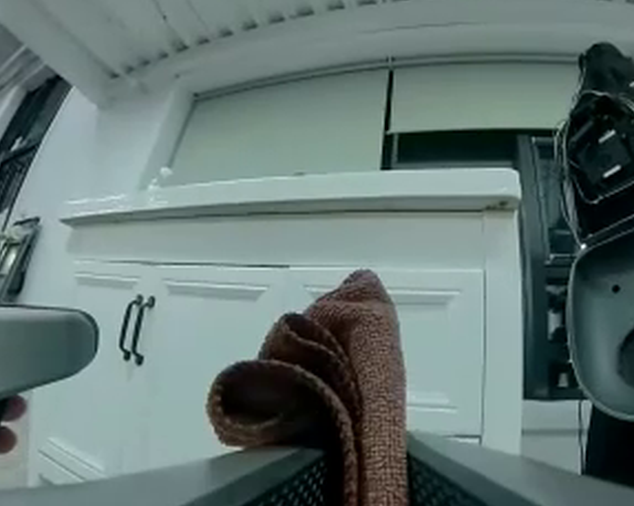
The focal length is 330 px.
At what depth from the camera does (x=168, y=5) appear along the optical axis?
233.2 cm

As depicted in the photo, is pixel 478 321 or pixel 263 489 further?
pixel 478 321

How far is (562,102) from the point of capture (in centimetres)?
165.0

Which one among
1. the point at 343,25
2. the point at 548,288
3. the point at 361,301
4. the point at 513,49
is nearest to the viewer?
the point at 361,301

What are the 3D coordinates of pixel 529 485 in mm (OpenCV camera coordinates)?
(47, 54, 56)

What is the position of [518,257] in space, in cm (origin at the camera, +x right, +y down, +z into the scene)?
(27.8, 0.4, 40.9)

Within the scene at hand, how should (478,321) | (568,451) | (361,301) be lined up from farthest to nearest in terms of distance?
(568,451) > (478,321) > (361,301)

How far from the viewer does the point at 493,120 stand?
5.855 ft

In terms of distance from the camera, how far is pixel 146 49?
2791 mm

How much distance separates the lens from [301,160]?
7.151ft

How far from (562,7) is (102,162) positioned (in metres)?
3.727

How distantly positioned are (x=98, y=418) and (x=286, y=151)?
1.970 meters

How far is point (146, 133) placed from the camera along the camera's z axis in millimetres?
2592

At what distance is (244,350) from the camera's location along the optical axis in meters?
0.511

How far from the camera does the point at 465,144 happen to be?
182.4cm

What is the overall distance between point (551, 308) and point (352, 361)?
1.674 meters

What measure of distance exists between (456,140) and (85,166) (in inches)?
123.71

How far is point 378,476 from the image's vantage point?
7.6cm

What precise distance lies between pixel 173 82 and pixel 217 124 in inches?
26.98

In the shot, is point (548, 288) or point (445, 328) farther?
point (548, 288)

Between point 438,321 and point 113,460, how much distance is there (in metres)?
0.635

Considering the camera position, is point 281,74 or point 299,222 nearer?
point 299,222

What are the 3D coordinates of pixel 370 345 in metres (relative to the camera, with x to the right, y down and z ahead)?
(0.016, 0.028, 0.098)
